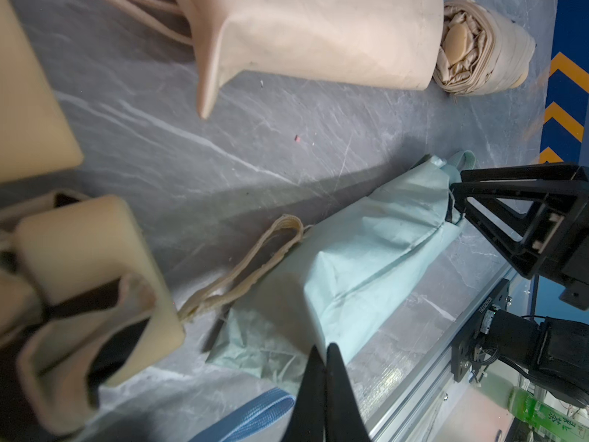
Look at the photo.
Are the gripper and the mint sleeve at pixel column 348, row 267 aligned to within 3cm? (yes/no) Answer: yes
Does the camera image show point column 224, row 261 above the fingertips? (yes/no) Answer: yes
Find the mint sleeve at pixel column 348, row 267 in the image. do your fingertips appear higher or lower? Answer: lower
